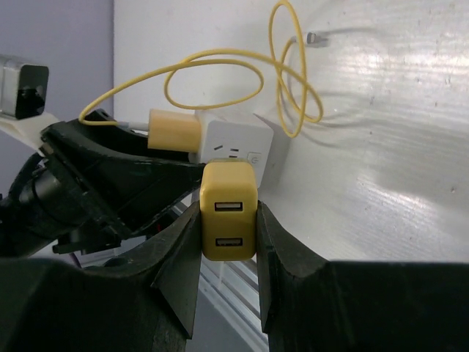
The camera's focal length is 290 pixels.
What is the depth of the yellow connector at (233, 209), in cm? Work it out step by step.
Physical size ≈ 2.4 cm
Endpoints: (201, 209), (256, 209)
Size in the image = 256 − 201 = 55 px
Depth = focal length × physical size / size in the image = 290 × 2.4 / 55 = 12.7 cm
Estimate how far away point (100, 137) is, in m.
0.27
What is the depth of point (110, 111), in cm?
69.6
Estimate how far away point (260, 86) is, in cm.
27.9
